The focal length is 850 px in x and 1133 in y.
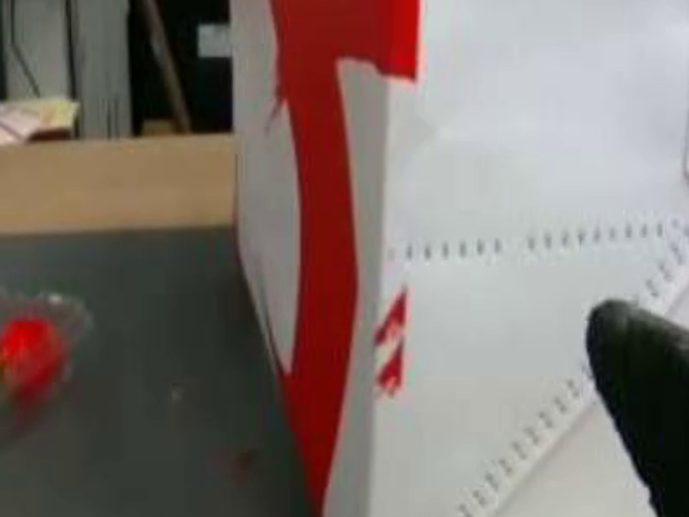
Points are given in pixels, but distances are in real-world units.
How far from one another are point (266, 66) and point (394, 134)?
0.112 metres

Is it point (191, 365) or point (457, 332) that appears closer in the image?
point (457, 332)

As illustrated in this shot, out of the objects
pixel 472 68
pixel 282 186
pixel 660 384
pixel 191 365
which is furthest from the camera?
pixel 191 365

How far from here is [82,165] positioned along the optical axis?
704 millimetres

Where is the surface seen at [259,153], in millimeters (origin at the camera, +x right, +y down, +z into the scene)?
(-35, -32, 343)

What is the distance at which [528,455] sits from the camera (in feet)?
0.822

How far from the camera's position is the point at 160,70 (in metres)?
2.751

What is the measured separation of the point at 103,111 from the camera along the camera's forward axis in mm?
2273

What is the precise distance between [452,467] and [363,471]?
24 mm

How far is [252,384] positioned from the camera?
399 millimetres

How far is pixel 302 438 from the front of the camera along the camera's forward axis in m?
0.307

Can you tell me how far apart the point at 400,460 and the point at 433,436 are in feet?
0.034

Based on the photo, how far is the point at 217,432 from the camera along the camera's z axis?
364 mm

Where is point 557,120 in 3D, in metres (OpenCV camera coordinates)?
(0.053, -0.026, 0.231)

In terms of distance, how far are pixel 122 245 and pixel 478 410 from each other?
350 mm

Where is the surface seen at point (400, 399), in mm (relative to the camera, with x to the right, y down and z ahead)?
(14, 29, 237)

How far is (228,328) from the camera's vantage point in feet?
1.467

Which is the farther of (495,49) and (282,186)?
(282,186)

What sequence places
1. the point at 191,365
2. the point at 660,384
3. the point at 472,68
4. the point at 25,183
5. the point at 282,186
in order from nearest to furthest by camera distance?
the point at 660,384, the point at 472,68, the point at 282,186, the point at 191,365, the point at 25,183

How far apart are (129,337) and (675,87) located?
28.3 cm

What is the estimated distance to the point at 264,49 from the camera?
1.040ft

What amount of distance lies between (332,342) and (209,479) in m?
0.096

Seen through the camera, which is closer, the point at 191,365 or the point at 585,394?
the point at 585,394
